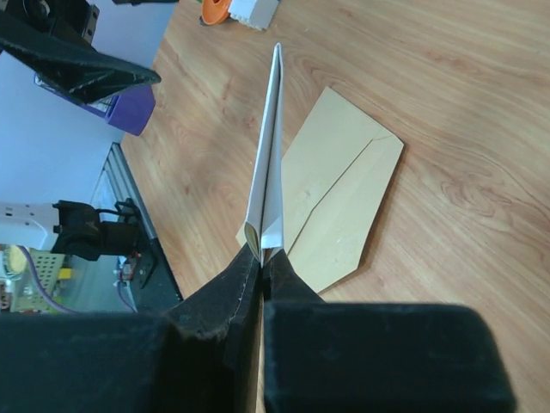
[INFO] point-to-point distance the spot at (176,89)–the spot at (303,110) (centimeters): 35.2
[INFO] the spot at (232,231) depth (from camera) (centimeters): 49.2
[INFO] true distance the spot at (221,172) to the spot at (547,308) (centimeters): 40.8
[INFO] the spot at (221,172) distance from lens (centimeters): 53.2
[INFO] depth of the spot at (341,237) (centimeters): 35.6
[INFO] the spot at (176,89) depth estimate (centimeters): 68.0
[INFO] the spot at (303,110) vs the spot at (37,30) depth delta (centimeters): 11.2
